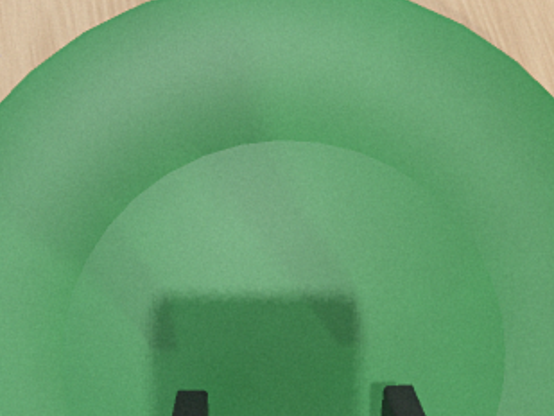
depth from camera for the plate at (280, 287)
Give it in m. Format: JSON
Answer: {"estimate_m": 0.181}
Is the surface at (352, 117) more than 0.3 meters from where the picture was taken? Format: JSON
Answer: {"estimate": false}
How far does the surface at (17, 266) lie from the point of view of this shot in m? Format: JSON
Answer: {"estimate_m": 0.172}
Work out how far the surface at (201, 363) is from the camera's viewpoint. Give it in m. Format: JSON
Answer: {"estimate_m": 0.177}
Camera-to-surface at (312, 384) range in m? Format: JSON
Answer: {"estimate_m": 0.178}
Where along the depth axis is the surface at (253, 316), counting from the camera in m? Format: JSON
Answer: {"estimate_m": 0.180}
